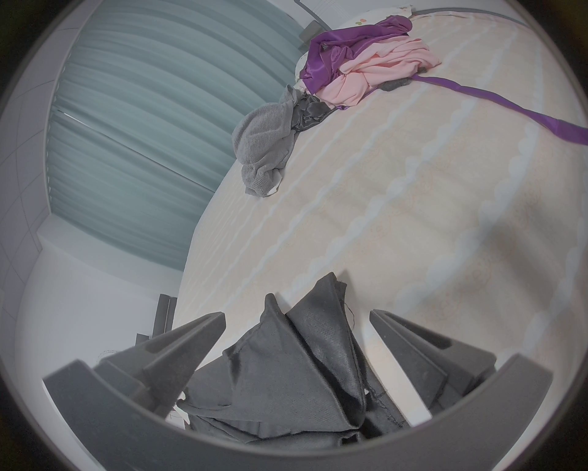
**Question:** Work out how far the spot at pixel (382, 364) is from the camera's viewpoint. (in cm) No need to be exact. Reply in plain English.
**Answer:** It's 8 centimetres away.

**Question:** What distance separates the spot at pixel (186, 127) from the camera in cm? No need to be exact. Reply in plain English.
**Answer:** Maybe 104 centimetres.

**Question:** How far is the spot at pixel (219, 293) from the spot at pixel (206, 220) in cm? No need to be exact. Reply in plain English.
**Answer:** I'd say 76 centimetres.

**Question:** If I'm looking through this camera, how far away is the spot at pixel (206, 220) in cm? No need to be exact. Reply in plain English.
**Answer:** The spot at pixel (206, 220) sits about 94 centimetres away.

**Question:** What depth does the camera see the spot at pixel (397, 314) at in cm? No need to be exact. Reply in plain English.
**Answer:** It's 9 centimetres away.

